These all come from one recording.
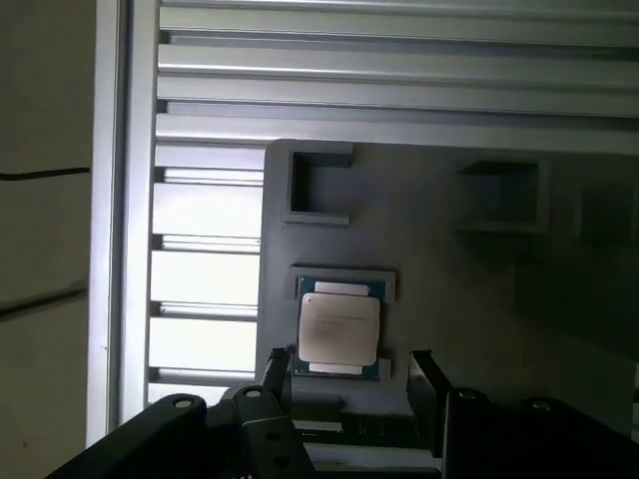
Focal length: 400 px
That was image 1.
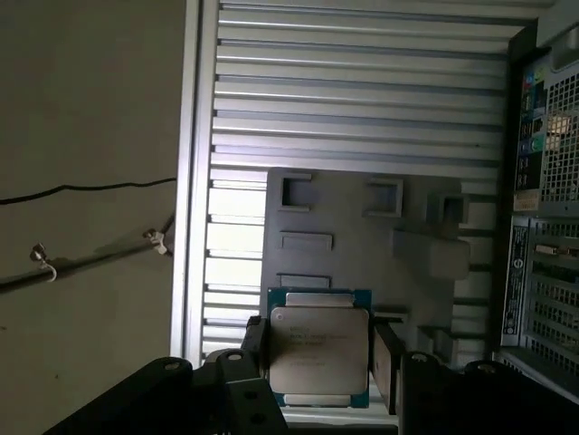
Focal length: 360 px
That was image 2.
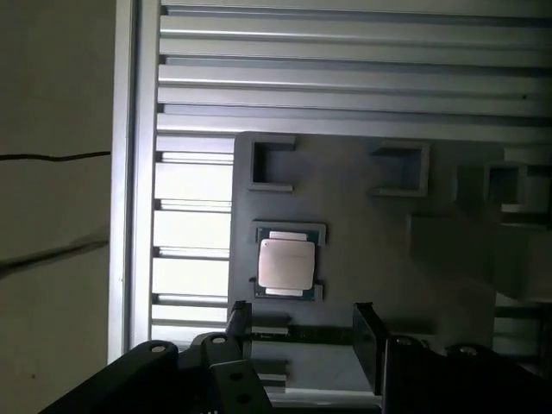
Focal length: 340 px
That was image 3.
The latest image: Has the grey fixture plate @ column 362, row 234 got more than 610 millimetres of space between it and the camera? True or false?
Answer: False.
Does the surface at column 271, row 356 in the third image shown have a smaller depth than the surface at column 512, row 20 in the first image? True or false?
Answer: False.
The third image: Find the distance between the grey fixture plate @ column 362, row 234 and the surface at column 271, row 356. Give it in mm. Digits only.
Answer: 124
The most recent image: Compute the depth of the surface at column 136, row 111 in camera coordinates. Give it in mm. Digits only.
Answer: 282
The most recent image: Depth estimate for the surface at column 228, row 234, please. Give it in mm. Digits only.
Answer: 282
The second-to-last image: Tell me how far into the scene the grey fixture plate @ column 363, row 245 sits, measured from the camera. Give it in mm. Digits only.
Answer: 401
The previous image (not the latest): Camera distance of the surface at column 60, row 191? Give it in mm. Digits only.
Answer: 1240
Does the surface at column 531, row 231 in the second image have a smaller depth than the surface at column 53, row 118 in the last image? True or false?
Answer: True.
